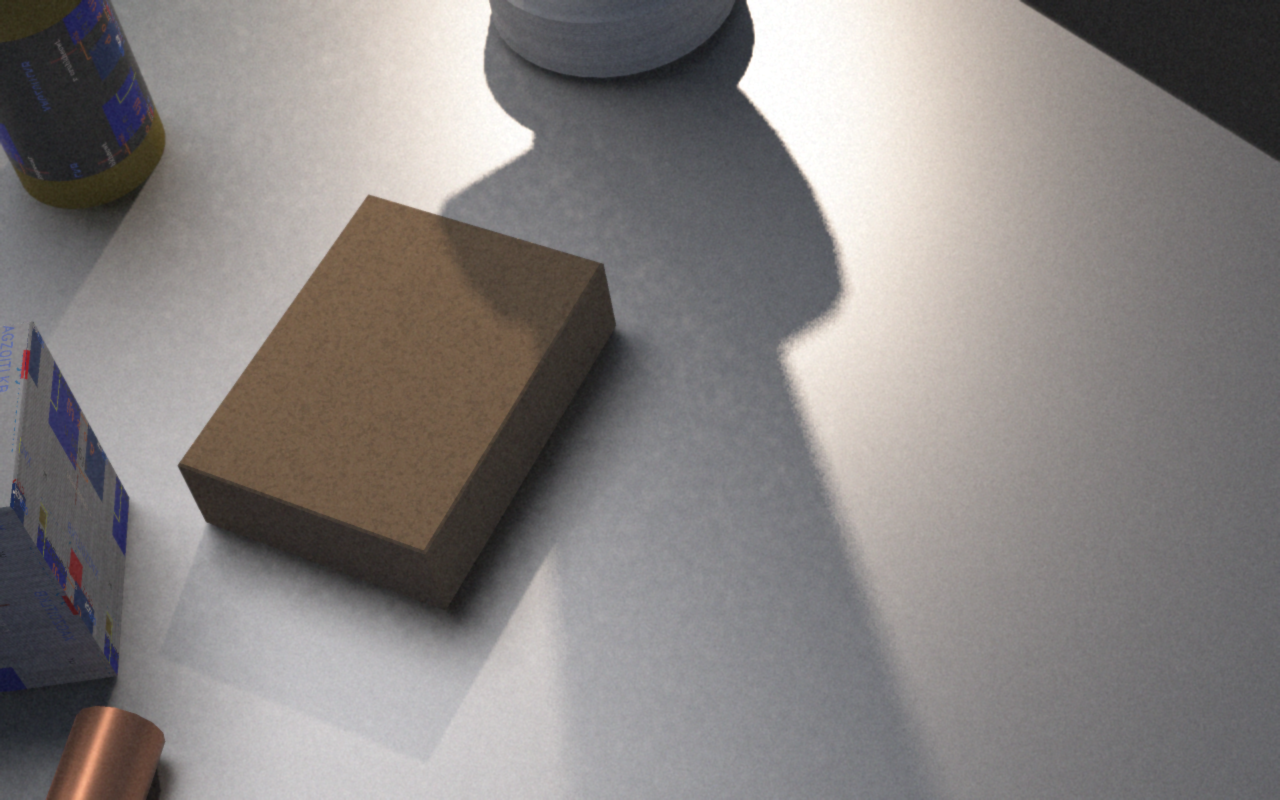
Range to the box at (402, 398)? Tell me briefly. About 67.7 centimetres from the camera.
Between the box at (402, 398) and the surface at (454, 461), how far is it? Tell me briefly. Somewhere around 3.1 centimetres.
depth of the surface at (370, 45)
Tell me briefly. About 82.4 centimetres.
I'd like to know the distance between the surface at (370, 45) and the surface at (70, 138). Tell me briefly. Best guess: 12.3 centimetres.
Tell me which of the surface at (70, 138) and the surface at (454, 461) is more distant from the lens. Tell me briefly. The surface at (70, 138) is farther.
Depth of the surface at (215, 310) from the viewer? Tell me briefly. That's 75.3 centimetres.
If you stretched a string from the surface at (215, 310) straight to the surface at (1200, 717), how long would it be? Tell me briefly. Straight line: 35.7 centimetres.
camera to the surface at (1200, 717) distance pls
Tell me briefly. The depth is 61.6 centimetres.
